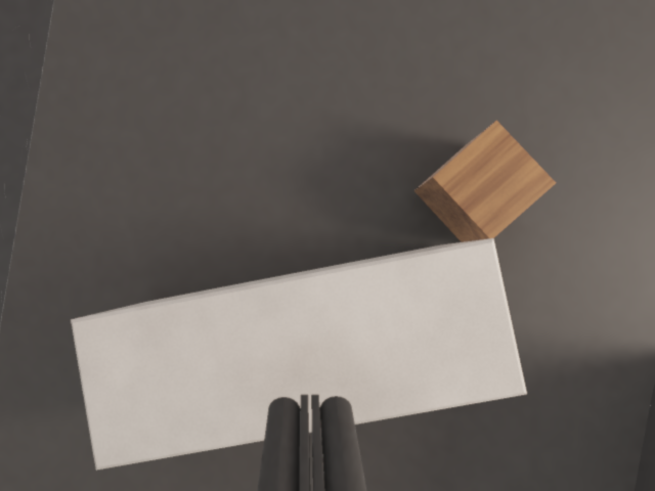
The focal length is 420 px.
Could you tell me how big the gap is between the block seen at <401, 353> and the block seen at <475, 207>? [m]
0.010
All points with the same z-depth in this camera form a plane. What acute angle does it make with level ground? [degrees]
2
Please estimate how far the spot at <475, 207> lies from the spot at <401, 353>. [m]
0.081
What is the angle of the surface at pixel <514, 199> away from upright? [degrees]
90
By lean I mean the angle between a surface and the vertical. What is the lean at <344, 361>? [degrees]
90
